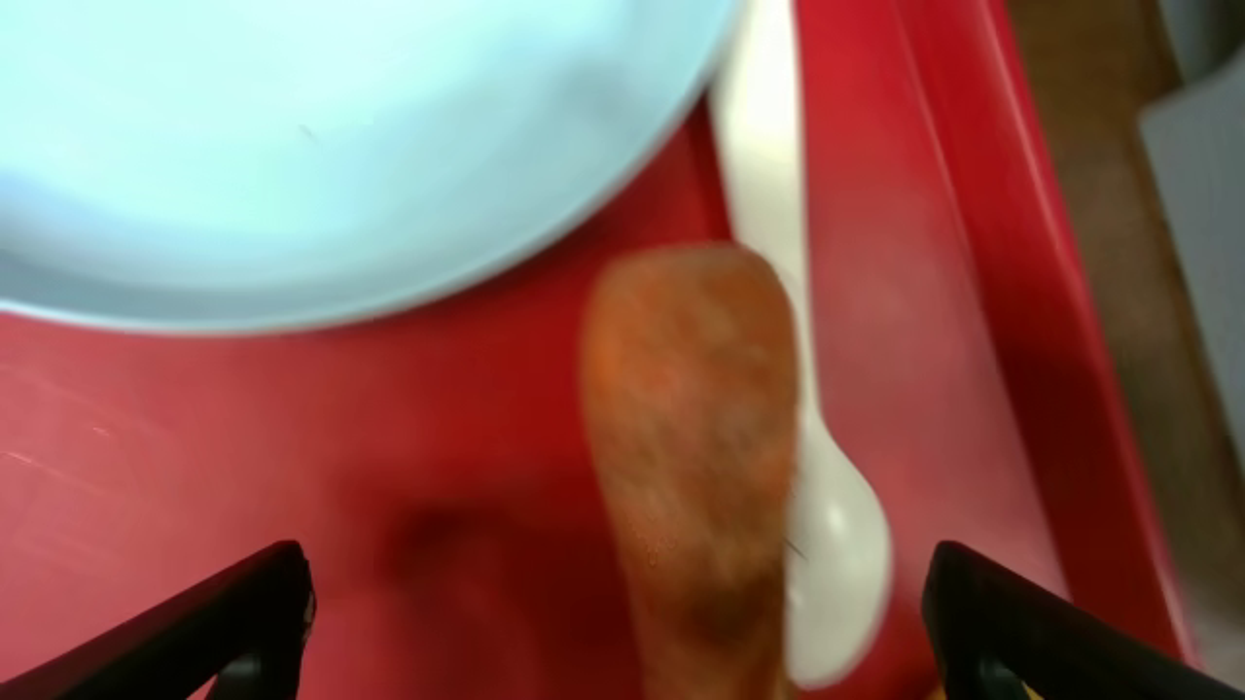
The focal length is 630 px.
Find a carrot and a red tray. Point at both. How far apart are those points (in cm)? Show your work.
Carrot: pixel (689, 333), depth ≈ 9.5 cm
Red tray: pixel (374, 438), depth ≈ 12.0 cm
Offset in the image plane ≈ 6.0 cm
Depth offset = 12.0 - 9.5 = 2.5 cm
Total distance = sqrt(offset in the image plane^2 + depth offset^2) = sqrt(6.0^2 + 2.5^2) = 6.5 cm
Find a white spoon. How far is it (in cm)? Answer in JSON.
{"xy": [841, 533], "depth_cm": 13.0}
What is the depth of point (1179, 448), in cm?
17.1
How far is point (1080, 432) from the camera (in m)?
0.144
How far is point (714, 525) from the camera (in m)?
0.097
